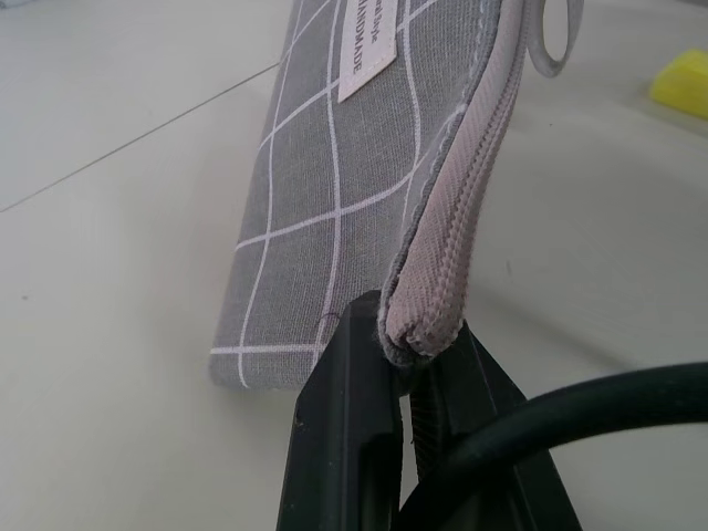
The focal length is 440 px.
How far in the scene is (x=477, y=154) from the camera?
6.9cm

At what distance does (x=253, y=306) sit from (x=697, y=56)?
0.767ft

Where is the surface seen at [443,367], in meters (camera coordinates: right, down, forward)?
(0.013, 0.015, 0.065)

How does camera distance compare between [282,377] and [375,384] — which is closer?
[375,384]

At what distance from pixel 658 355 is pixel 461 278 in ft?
0.383

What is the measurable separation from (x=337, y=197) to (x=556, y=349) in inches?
3.55

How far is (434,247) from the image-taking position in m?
0.065

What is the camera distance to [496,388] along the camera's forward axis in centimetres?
6.4

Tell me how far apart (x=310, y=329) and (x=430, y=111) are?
6.4 centimetres

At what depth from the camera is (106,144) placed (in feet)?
0.906

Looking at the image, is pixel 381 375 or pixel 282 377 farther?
pixel 282 377

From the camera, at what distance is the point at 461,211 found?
66mm

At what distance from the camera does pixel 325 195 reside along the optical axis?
0.132 meters

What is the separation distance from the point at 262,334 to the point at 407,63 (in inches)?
3.47

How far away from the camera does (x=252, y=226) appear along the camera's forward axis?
0.171 meters

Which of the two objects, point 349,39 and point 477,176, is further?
point 349,39

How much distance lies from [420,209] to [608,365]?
0.111 m

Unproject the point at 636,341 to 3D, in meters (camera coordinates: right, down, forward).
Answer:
(0.095, 0.025, 0.145)

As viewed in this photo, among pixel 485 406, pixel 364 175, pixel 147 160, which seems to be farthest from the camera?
pixel 147 160

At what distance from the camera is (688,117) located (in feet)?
0.673

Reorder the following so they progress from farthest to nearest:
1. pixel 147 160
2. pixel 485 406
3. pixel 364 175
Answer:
1. pixel 147 160
2. pixel 364 175
3. pixel 485 406

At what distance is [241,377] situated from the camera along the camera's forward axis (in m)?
0.138

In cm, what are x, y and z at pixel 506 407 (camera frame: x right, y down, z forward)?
(2.2, 2.0, 6.2)
